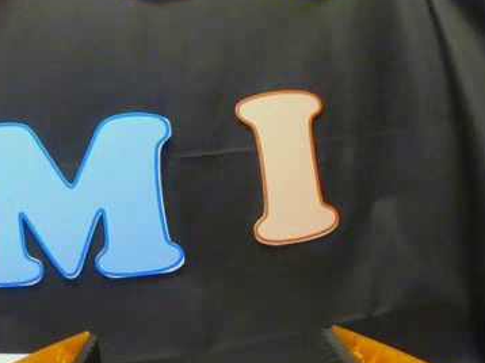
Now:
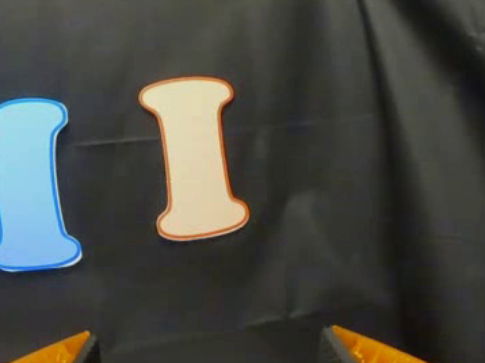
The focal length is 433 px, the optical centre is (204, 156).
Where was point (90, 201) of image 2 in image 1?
[191, 209]
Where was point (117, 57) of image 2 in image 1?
[212, 72]
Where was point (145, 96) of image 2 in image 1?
[241, 109]
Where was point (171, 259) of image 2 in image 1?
[267, 263]
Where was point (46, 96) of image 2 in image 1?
[150, 111]
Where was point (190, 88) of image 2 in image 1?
[282, 101]
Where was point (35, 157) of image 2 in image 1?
[141, 169]
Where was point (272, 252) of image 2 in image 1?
[360, 255]
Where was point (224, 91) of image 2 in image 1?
[313, 103]
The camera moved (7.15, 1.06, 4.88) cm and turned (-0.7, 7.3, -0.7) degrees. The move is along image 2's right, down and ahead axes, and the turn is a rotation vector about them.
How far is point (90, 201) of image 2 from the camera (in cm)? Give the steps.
In image 1: (191, 209)
Lens distortion: too large to triangulate
Depth ≈ 68.5 cm
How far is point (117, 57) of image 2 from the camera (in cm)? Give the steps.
In image 1: (212, 72)
Lens distortion: too large to triangulate
Depth ≈ 72.4 cm
